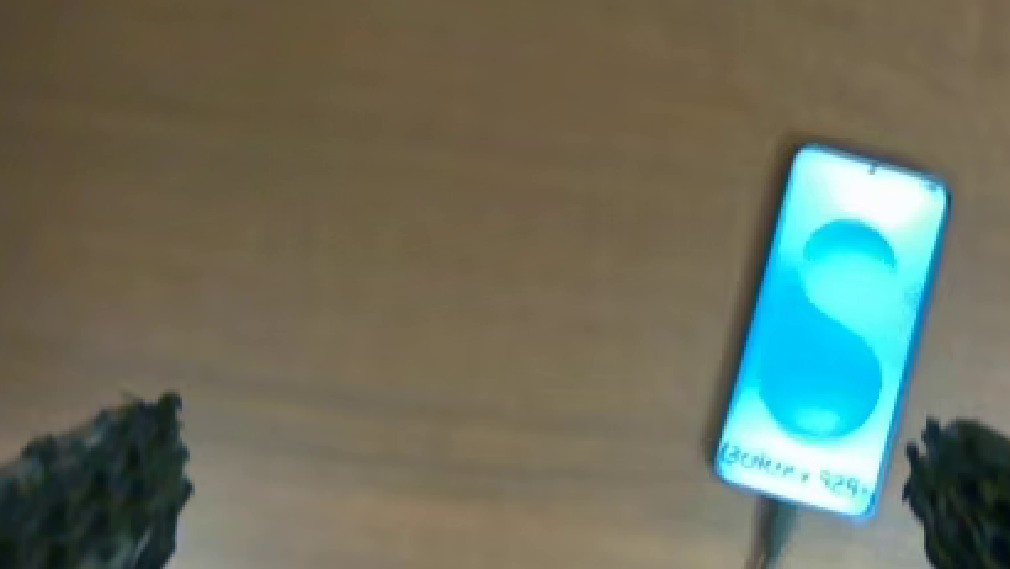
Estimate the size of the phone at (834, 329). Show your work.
Real span ≈ 15.6 cm
Edges: (789, 501), (879, 161)
Apparent span = √((879 - 789)² + (501 - 161)²) = 352 px
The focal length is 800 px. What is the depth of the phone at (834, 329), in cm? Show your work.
Depth = focal length · real span / apparent span = 800 · 15.6 / 352 = 35.5 cm
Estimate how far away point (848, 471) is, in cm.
35.1
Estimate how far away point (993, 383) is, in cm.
36.3
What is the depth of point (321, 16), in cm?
37.1
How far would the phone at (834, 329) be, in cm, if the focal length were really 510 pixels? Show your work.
Depth = focal length · real span / apparent span = 510 · 15.6 / 352 = 22.6 cm
